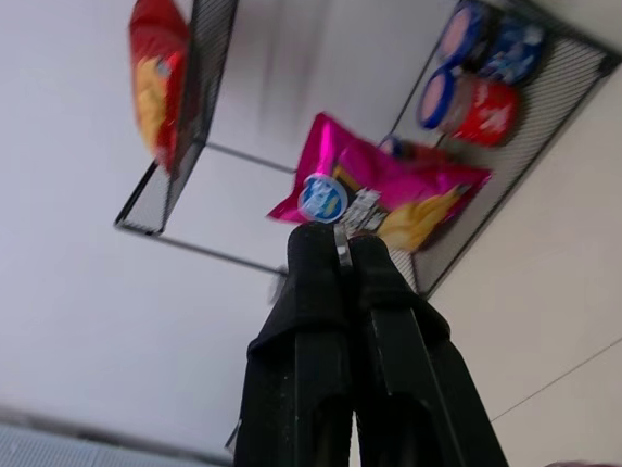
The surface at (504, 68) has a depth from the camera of 38.1 cm.
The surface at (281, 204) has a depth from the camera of 44.9 cm.
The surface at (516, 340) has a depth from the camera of 32.5 cm.
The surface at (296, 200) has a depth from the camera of 43.7 cm.
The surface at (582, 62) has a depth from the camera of 33.7 cm.
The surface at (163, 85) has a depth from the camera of 37.0 cm.
